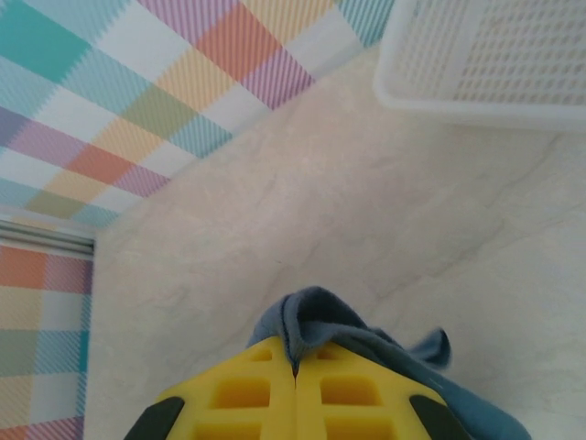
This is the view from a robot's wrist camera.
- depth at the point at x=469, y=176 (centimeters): 38.7
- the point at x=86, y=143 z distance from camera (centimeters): 59.9
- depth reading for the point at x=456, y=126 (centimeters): 41.0
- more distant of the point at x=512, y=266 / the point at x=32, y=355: point at x=32, y=355
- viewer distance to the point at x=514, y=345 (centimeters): 32.4
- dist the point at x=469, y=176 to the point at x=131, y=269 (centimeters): 63.2
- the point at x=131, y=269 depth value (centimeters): 72.5
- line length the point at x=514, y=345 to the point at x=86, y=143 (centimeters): 65.7
